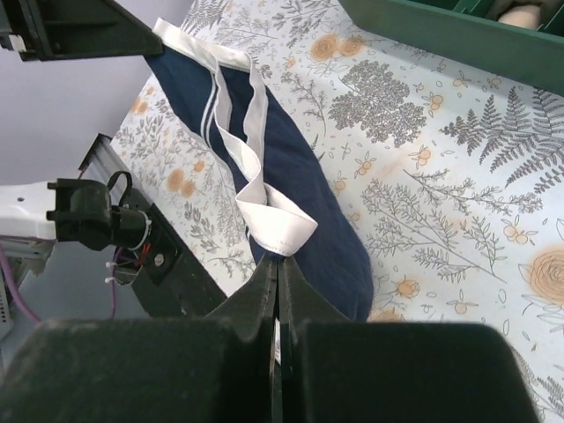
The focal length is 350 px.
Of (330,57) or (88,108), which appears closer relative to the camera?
(330,57)

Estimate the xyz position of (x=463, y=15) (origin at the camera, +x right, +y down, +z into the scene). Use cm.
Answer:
(14.3, -15.8, 27.0)

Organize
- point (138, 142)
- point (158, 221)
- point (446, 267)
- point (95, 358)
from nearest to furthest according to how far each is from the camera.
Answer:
point (95, 358) → point (446, 267) → point (158, 221) → point (138, 142)

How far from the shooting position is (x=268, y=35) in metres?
0.523

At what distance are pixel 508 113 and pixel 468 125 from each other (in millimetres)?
34

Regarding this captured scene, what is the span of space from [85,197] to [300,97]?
1.052 ft

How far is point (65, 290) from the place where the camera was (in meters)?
0.682

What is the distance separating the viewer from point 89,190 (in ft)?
1.559

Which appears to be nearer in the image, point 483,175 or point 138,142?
point 483,175

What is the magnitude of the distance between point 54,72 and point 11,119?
0.117m

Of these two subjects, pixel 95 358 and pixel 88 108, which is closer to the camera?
pixel 95 358

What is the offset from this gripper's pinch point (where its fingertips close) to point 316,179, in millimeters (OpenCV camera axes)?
(26, -44, 94)

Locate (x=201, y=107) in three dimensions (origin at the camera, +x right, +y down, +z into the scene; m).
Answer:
(-0.064, -0.085, 0.272)

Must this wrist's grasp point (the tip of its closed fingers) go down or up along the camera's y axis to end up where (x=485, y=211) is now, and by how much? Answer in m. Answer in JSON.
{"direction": "up", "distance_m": 0.023}

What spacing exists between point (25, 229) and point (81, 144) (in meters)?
0.364

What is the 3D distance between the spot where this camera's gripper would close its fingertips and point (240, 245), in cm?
30.8

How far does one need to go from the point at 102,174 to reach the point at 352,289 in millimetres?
654

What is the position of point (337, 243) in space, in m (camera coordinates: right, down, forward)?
(0.037, 0.019, 0.234)

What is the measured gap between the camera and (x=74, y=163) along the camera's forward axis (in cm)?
75.0

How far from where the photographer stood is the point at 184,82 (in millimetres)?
276

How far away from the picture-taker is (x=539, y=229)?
0.909 ft

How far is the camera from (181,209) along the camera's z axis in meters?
0.537

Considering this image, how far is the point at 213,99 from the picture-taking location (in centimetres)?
26.6

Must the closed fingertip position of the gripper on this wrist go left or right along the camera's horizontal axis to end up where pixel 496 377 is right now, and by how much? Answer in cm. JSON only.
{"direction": "right", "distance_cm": 2.1}

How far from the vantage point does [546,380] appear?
253 mm

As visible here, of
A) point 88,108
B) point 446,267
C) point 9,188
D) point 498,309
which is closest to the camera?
point 498,309

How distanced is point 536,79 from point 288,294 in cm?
32.0
